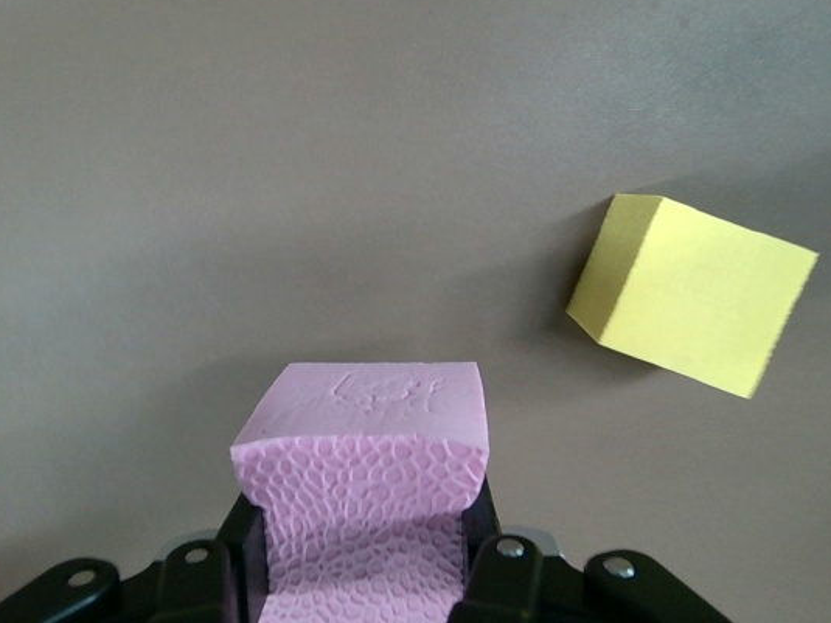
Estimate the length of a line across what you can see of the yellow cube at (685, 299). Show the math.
Physical span ≈ 5.8 cm
Edges: (661, 365), (716, 218)
Apparent span = √((716 - 661)² + (365 - 218)²) = 157 px
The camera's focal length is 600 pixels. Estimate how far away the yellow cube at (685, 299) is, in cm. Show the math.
Depth = focal length × physical span / apparent span = 600 × 5.8 / 157 = 22.2 cm
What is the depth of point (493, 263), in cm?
28.4
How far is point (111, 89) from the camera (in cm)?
27.6
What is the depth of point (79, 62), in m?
0.275
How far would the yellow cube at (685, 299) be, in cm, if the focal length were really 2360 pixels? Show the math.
Depth = focal length × physical span / apparent span = 2360 × 5.8 / 157 = 87.2 cm
